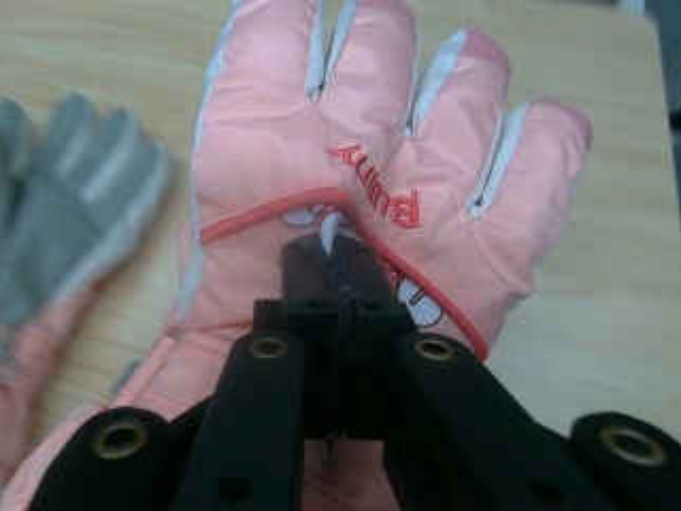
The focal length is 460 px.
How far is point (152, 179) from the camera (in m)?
0.25
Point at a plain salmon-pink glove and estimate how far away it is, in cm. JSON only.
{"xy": [32, 216], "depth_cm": 22.4}
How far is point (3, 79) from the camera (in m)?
0.34
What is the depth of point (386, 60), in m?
0.14
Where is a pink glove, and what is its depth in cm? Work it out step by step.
Position in the image: (326, 141)
Endpoints: (194, 186), (530, 286)
Apparent span = √((530 - 194)² + (286 - 186)²) = 351 px
Actual span ≈ 9.4 cm
Distance from the camera = focal length × actual span / apparent span = 460 × 9.4 / 351 = 12.3 cm
